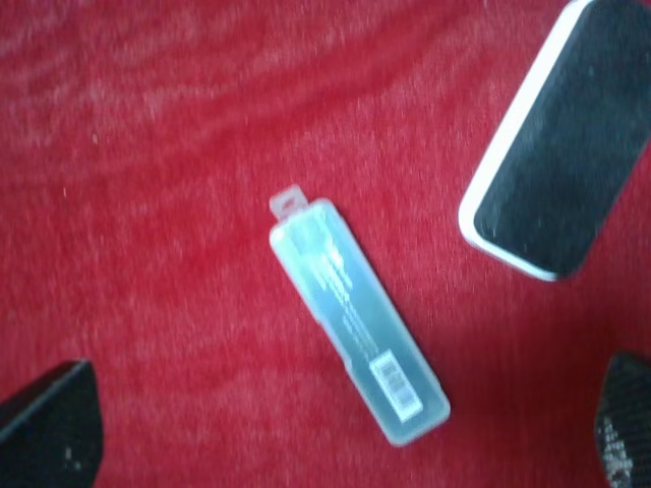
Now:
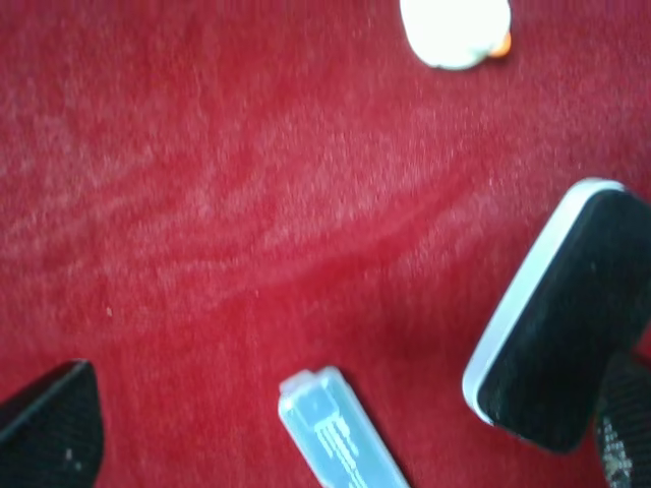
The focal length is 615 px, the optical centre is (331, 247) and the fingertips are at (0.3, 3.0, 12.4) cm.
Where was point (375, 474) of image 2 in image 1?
[369, 308]
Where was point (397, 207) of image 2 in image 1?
[389, 30]
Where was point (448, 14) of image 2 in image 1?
out of view
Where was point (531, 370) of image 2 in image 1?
[529, 184]
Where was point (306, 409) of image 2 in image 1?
[298, 238]
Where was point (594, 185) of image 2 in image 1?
out of view
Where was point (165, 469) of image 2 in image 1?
[155, 309]
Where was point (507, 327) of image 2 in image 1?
[506, 144]
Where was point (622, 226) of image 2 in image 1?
[619, 27]
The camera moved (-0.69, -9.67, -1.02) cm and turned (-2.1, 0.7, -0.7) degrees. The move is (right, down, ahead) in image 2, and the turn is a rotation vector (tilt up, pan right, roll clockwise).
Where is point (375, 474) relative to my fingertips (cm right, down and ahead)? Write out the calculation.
Same point in image 1: (369, 308)
Lens distortion: small
With the camera's turn undone = (369, 308) rotated by (2.1, -0.7, 0.7) degrees = (361, 286)
Disparity in y = 286 - 474 = -188 px
Pixels from centre = 286 - 247 = 39 px
Depth = (focal length * move down - pixels from centre * move ahead) / disparity = (615 * (-9.67) - 39 * (-1.02)) / (-188) = (-5947.05 - (-39.78)) / (-188) = -5907.27 / (-188) = 31.4 cm
Right of the camera = (x - centre x) * depth / focal length = (375 - 331) * 31.4 / 615 = 2.2 cm
Down from the camera = (y - centre y) * depth / focal length = (474 - 247) * 31.4 / 615 = 11.6 cm
Offset = (right, down, depth) - fingertips = (2.2, 11.6, 31.4) - (0.3, 3.0, 12.4) = (1.9, 8.6, 19.0) cm
Is that point where the fingertips would close? no
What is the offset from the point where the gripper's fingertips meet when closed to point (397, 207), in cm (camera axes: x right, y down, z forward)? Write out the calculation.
Same point in image 1: (389, 30)
Lens distortion: small
With the camera's turn undone = (389, 30) rotated by (2.1, -0.7, 0.7) degrees = (385, 5)
Disparity in y = 5 - 207 = -202 px
Pixels from centre = 5 - 247 = -242 px
Depth = (focal length * move down - pixels from centre * move ahead) / disparity = (615 * (-9.67) - (-242) * (-1.02)) / (-202) = (-5947.05 - 246.84) / (-202) = -6193.89 / (-202) = 30.7 cm
Right of the camera = (x - centre x) * depth / focal length = (397 - 331) * 30.7 / 615 = 3.3 cm
Down from the camera = (y - centre y) * depth / focal length = (207 - 247) * 30.7 / 615 = -2.0 cm
Offset = (right, down, depth) - fingertips = (3.3, -2.0, 30.7) - (0.3, 3.0, 12.4) = (3.0, -5.0, 18.3) cm
Is that point where the fingertips would close? no
